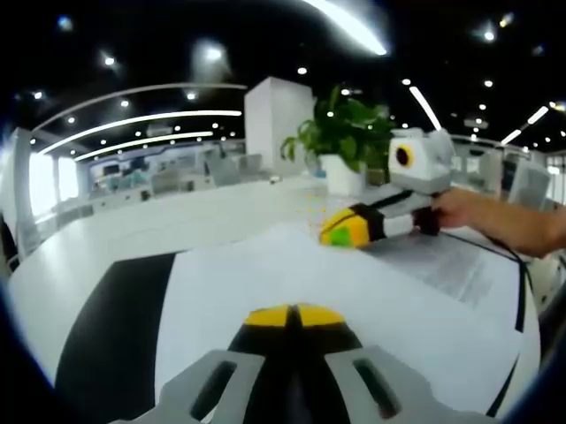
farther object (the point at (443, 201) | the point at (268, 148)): the point at (268, 148)
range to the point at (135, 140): 11 feet
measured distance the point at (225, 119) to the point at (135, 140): 9 feet
